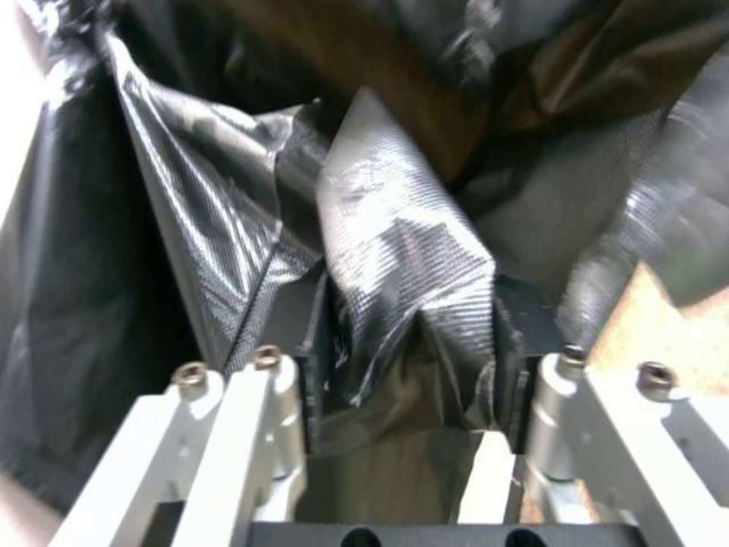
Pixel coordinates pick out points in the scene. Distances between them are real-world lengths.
Operator: Please determine how far apart the spot at pixel (x=146, y=64) and the spot at pixel (x=104, y=71) are. Answer in a sentence.
Robot: Going straight from the spot at pixel (x=146, y=64) to the spot at pixel (x=104, y=71) covers 1.7 centimeters.
Operator: Find the distance between the spot at pixel (x=134, y=52) and the camera. Answer in a sentence.
Robot: The spot at pixel (x=134, y=52) sits 14.2 centimeters from the camera.
Operator: If I'm looking through this camera, how far away is the spot at pixel (x=148, y=149)? Answer in a sentence.
Robot: From the viewpoint of this photo, the spot at pixel (x=148, y=149) is 13.0 centimeters away.
Operator: Depth to the spot at pixel (x=104, y=71), please. Answer in a sentence.
Robot: The depth of the spot at pixel (x=104, y=71) is 14.4 centimeters.
